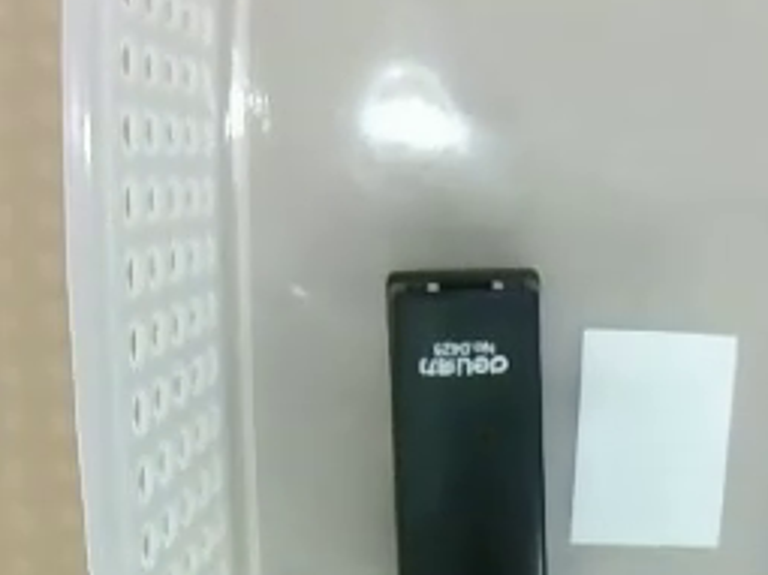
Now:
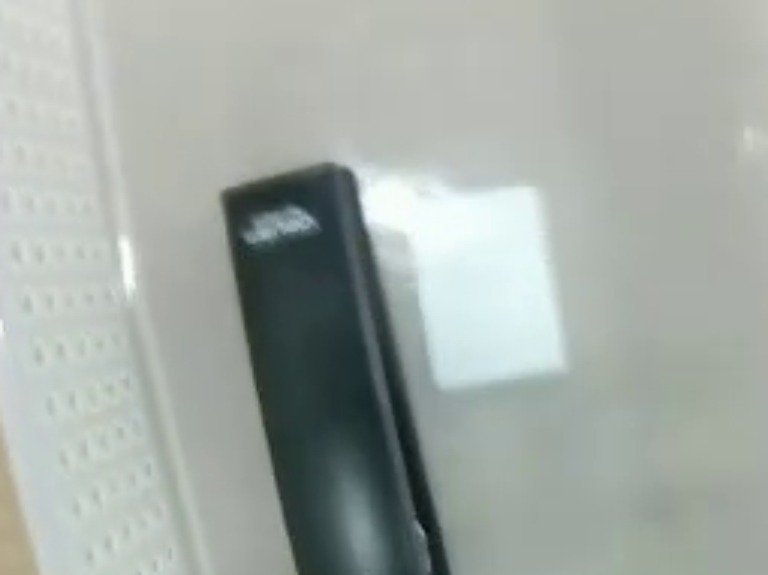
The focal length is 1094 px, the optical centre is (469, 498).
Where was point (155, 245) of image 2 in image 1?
[267, 297]
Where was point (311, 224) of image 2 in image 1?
[502, 365]
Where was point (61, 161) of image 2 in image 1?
[182, 188]
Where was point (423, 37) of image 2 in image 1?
[653, 125]
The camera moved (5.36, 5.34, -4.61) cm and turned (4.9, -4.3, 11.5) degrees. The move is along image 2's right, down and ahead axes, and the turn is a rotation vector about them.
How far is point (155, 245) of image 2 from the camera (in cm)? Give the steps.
Match in image 1: (267, 297)
Lens distortion: too large to triangulate
Depth by eye: about 28.6 cm
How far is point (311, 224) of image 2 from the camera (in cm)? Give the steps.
Match in image 1: (502, 365)
Lens distortion: too large to triangulate
Depth by eye: about 24.5 cm
